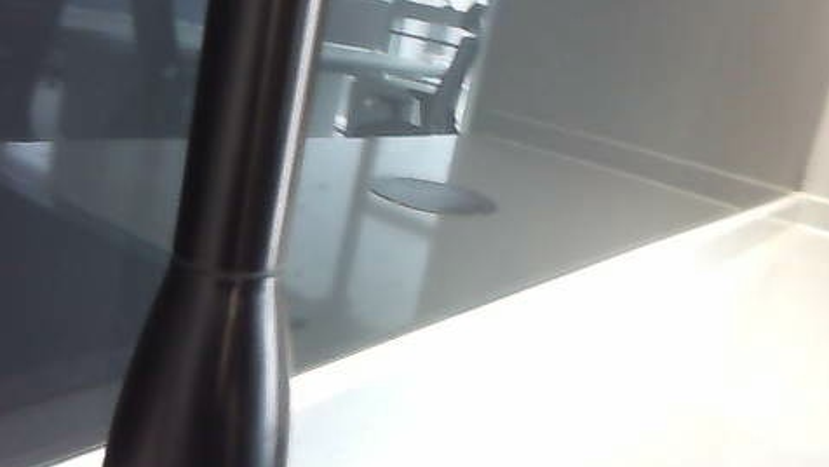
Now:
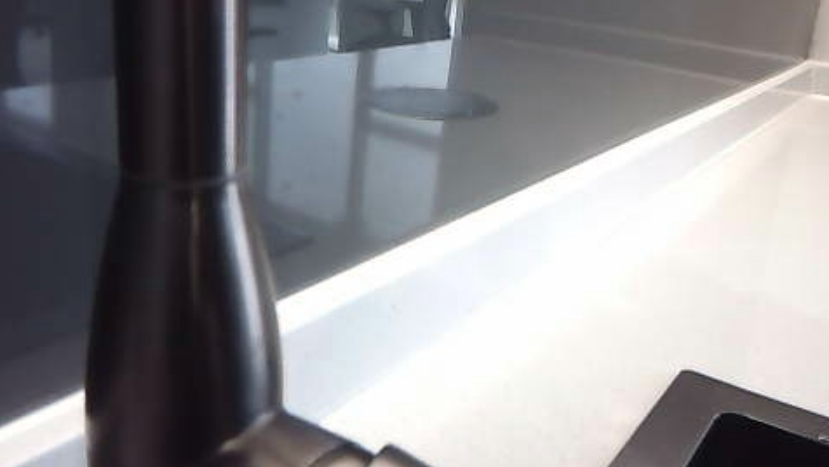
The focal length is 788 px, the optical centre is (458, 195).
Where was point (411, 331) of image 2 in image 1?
[396, 425]
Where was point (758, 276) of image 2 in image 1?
[737, 402]
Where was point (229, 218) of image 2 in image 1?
[262, 310]
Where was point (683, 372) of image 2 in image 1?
out of view
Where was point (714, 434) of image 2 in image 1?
out of view
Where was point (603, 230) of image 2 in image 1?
[589, 341]
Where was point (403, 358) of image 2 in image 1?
[385, 451]
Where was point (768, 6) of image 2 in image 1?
[763, 137]
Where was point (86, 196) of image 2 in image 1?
[114, 267]
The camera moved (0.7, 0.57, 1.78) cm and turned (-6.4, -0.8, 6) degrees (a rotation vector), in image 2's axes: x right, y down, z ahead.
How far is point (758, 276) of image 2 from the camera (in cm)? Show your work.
In image 1: (737, 402)
Lens distortion: small
With the camera's turn undone = (737, 402) rotated by (6.4, 0.8, -6) degrees = (759, 281)
Shift in y = 281 − 276 = 5 px, too small to triangulate
Estimated depth ≈ 51.3 cm
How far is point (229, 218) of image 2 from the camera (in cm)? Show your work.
In image 1: (262, 310)
Lens distortion: small
With the camera's turn undone = (262, 310) rotated by (6.4, 0.8, -6) degrees = (284, 240)
Shift in x = 284 − 229 = 55 px
Pixels from centre = 284 − 458 = -174 px
Depth = (focal length × move right − pixels from centre × move ahead) / shift = (788 × 0.7 − (-174) × 1.78) / 55 = (551.6 − (-309.72)) / 55 = 861.32 / 55 = 15.7 cm
